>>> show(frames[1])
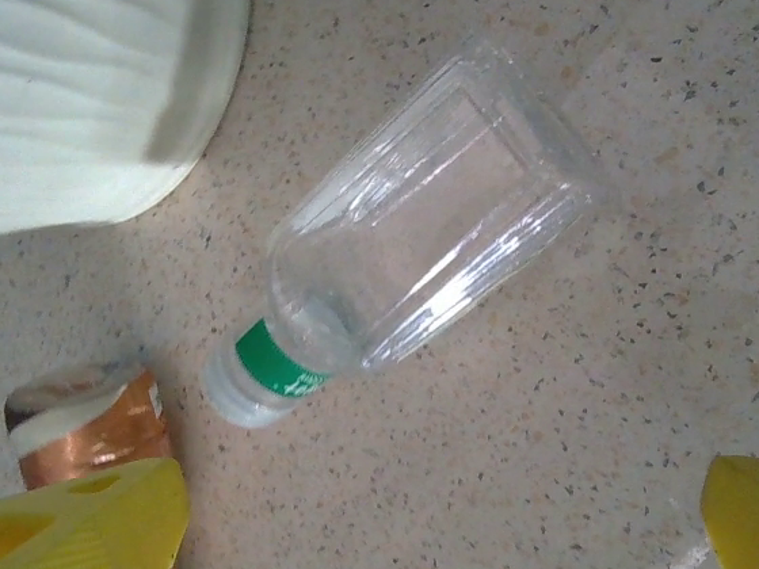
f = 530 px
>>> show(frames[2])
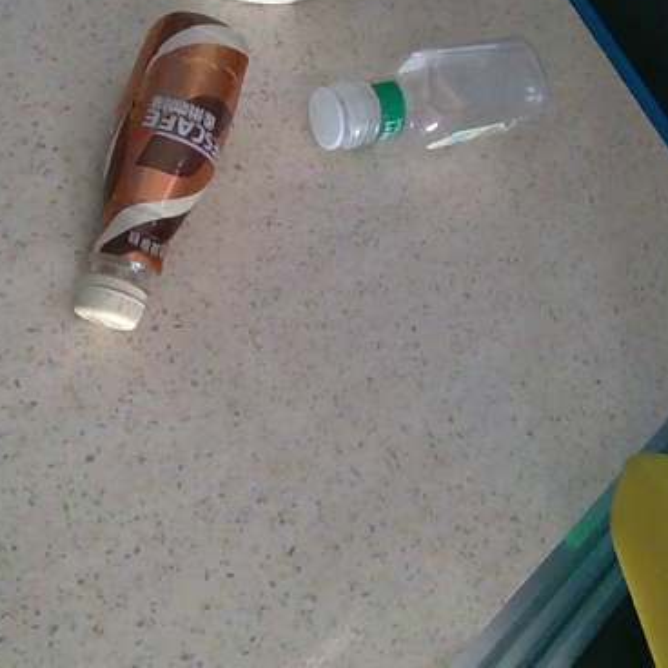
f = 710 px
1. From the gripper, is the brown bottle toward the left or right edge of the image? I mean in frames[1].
left
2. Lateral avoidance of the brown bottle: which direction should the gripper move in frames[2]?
right
